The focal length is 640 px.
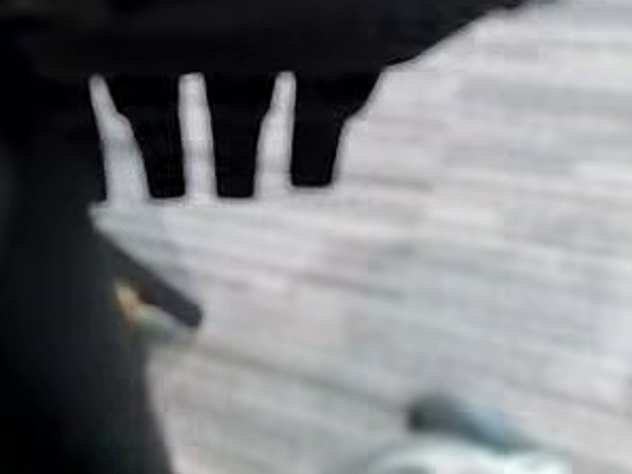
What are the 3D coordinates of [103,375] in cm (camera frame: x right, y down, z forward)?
(-2.6, 1.7, 7.7)

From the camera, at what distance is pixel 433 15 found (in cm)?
6.2

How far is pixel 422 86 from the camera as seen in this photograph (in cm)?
67.7

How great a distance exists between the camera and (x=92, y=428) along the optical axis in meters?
0.077

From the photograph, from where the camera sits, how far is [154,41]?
0.061 metres

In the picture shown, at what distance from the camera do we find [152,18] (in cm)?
5.6

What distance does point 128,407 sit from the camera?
0.083 m

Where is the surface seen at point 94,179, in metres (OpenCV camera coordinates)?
(-0.038, -0.010, 0.105)

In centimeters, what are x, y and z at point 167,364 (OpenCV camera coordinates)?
(-15.3, 12.9, 65.5)

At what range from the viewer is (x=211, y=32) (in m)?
0.061

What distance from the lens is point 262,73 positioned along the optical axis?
0.072 metres

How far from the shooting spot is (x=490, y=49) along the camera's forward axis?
2.214ft
